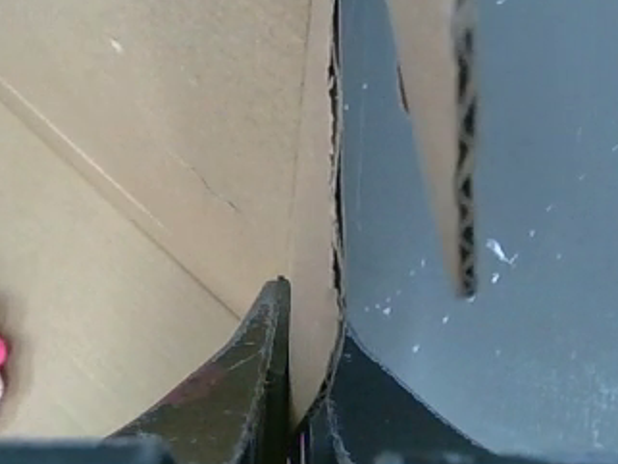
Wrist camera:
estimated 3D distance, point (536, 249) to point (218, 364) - 21 centimetres
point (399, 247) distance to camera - 30 centimetres
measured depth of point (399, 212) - 30 centimetres
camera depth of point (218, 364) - 10 centimetres
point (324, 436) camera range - 8 centimetres
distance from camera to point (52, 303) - 32 centimetres
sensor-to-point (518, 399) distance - 28 centimetres
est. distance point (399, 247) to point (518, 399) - 7 centimetres
